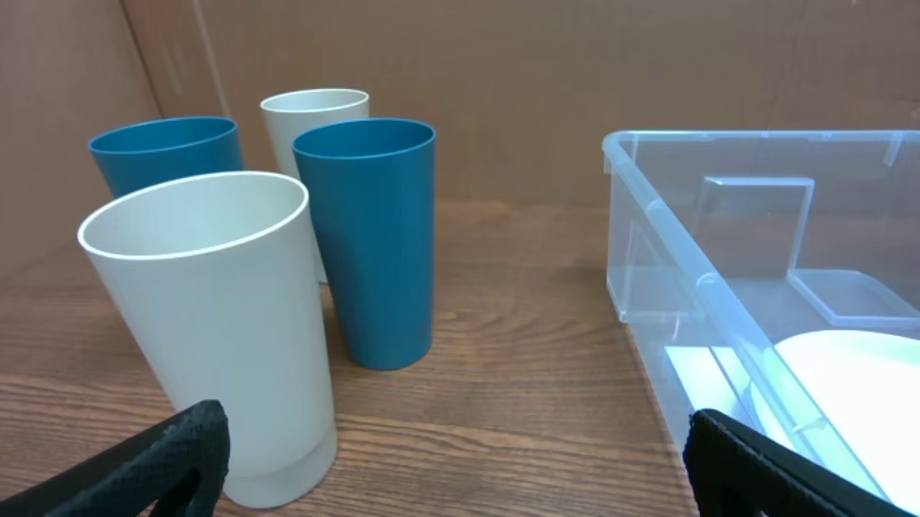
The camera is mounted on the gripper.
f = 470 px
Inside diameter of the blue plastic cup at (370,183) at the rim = 86 mm
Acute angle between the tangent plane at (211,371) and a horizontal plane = 87 degrees
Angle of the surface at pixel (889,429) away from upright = 88 degrees
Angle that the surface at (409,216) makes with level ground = 85 degrees
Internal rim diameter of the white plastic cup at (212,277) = 83 mm
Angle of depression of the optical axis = 30 degrees
